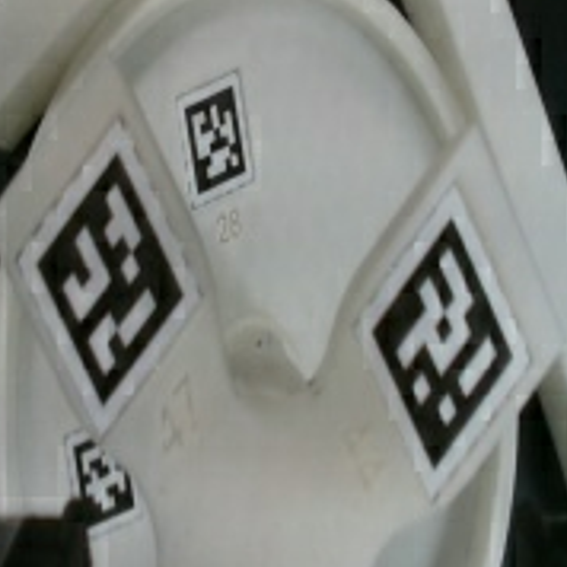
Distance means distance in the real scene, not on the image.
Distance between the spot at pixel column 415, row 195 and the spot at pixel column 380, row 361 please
0.8 inches
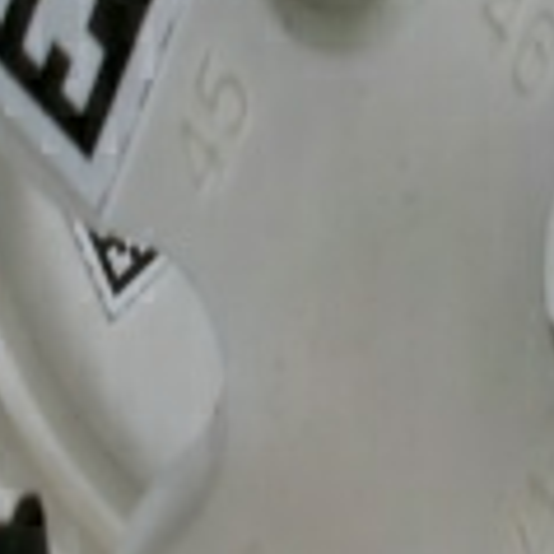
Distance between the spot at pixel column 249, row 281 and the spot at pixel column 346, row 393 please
0.6 inches
